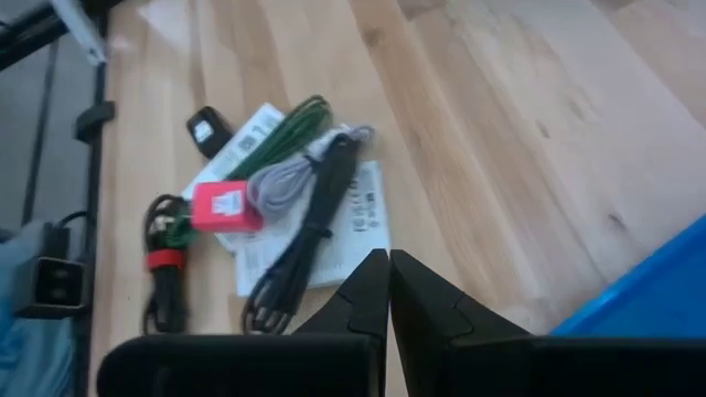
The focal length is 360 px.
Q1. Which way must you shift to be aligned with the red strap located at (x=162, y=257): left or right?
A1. Left, judging by the image.

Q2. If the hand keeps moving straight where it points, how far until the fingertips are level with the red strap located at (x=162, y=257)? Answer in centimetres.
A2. Roughly 16 cm ahead of the tips.

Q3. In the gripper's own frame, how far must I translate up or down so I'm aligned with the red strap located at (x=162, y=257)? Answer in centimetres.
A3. Shift 9 cm down.

